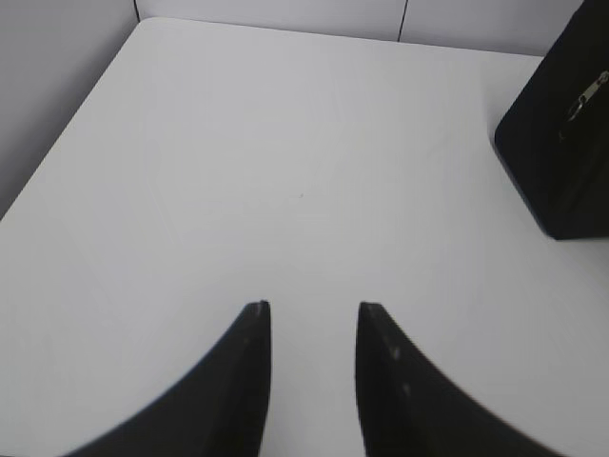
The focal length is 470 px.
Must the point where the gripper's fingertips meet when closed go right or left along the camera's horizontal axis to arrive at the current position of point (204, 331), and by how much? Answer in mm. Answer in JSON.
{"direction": "left", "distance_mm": 82}

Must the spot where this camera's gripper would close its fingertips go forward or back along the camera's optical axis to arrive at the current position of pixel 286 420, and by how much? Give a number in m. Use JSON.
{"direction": "forward", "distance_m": 0.212}

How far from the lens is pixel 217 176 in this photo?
19.18 inches

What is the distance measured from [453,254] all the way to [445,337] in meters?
0.086

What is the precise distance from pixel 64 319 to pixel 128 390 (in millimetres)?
84

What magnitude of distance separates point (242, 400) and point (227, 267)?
340 mm

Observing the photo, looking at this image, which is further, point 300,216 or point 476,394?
point 300,216

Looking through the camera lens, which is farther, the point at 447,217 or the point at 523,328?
the point at 447,217

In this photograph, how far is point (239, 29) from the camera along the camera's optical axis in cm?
69.1

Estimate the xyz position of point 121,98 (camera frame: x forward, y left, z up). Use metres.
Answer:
(0.568, 0.221, 0.137)

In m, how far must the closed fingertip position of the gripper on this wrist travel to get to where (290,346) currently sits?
0.259

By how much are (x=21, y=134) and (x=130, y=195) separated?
14.4 centimetres

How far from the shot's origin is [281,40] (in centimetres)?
67.8

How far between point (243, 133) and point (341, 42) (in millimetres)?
246

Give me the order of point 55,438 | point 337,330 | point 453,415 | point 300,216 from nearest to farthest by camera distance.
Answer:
point 453,415 < point 55,438 < point 337,330 < point 300,216

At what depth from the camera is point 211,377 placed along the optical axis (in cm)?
8.2

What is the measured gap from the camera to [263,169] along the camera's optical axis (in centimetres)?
49.7

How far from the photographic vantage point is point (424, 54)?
2.187ft

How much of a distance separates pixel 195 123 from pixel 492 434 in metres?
0.518

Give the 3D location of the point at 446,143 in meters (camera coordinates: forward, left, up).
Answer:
(0.541, -0.164, 0.080)

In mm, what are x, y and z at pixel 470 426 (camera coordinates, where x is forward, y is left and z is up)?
(69, -24, -31)

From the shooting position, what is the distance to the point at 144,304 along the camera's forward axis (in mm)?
386

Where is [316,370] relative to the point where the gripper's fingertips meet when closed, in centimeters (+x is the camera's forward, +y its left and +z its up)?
(23.6, -0.7, -8.8)

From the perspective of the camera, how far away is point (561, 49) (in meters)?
0.445

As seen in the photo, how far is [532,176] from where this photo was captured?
0.477 meters

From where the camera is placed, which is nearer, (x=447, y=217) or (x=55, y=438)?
(x=55, y=438)

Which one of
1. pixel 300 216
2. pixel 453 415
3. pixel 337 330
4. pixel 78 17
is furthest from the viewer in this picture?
pixel 78 17
